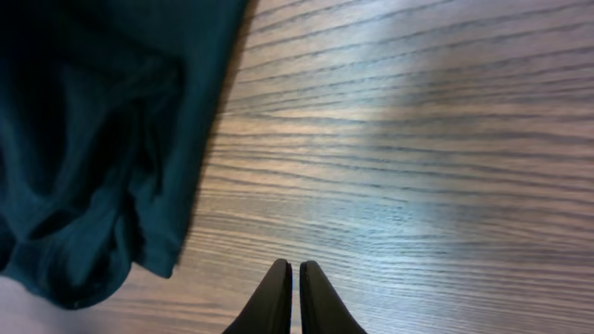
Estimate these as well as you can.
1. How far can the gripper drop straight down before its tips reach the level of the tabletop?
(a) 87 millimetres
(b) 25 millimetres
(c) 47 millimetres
(a) 87 millimetres
